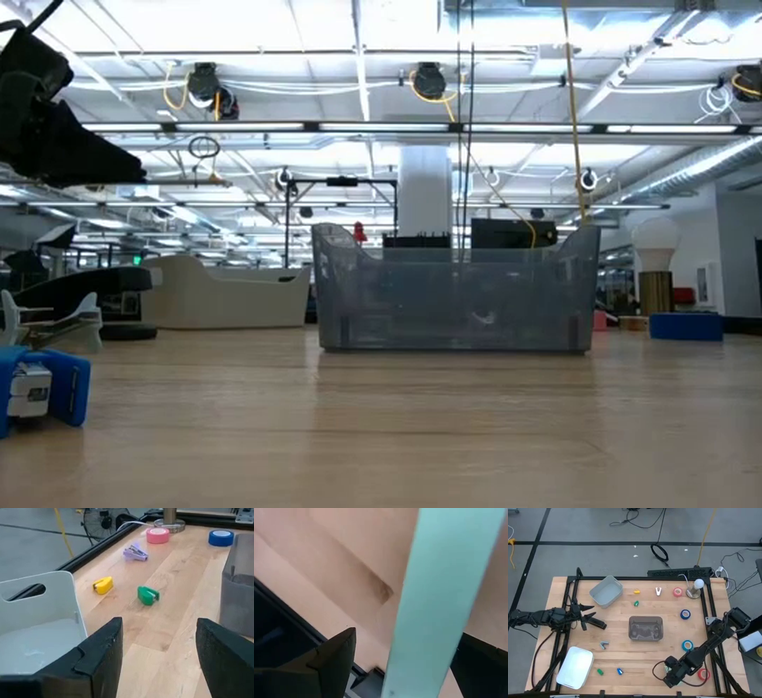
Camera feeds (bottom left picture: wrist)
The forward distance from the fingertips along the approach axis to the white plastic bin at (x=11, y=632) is 0.196 metres.
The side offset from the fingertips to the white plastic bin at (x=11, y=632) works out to 0.191 metres to the left.
